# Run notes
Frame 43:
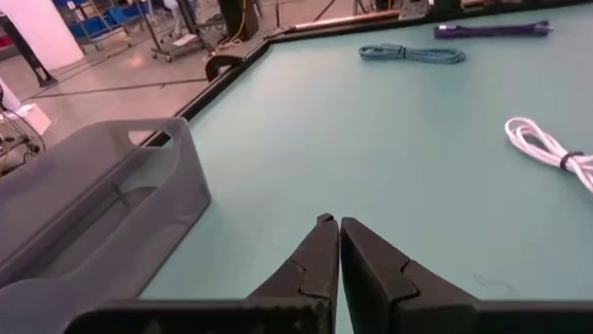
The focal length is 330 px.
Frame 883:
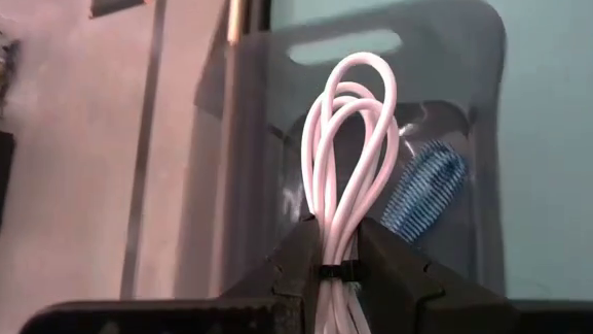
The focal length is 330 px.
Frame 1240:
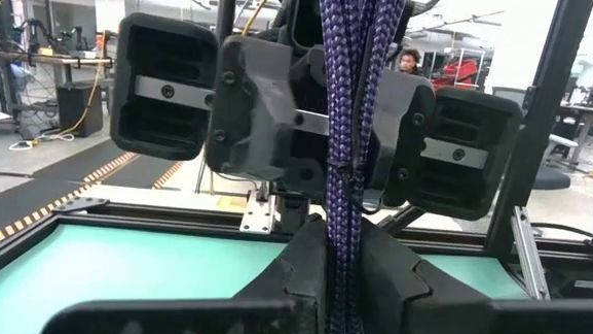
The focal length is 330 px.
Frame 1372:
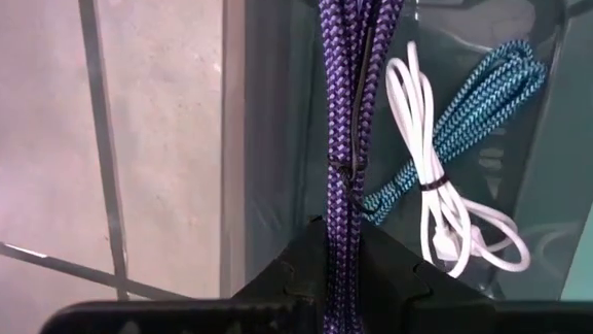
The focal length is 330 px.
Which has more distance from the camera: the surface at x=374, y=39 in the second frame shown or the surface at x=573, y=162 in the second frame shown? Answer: the surface at x=374, y=39 in the second frame shown
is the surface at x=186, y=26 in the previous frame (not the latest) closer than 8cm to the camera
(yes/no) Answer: no
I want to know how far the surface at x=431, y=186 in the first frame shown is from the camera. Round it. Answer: 26cm
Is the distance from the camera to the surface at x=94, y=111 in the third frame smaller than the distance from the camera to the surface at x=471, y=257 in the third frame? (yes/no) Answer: no
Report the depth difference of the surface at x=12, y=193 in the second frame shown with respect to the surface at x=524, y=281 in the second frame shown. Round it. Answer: 166cm
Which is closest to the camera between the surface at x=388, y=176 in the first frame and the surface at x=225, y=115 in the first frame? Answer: the surface at x=388, y=176 in the first frame
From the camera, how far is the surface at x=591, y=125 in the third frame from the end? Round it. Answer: 17cm
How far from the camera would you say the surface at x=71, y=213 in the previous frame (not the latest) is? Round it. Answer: 53cm
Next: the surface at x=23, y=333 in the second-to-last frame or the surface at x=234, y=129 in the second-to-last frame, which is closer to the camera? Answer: the surface at x=234, y=129 in the second-to-last frame
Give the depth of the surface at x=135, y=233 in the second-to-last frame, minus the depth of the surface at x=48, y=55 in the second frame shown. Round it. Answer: -143cm
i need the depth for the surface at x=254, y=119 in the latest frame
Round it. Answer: 21cm
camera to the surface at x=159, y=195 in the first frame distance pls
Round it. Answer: 27cm
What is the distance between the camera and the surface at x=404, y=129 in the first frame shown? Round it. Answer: 33cm
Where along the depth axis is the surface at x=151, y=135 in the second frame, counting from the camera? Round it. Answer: 147cm
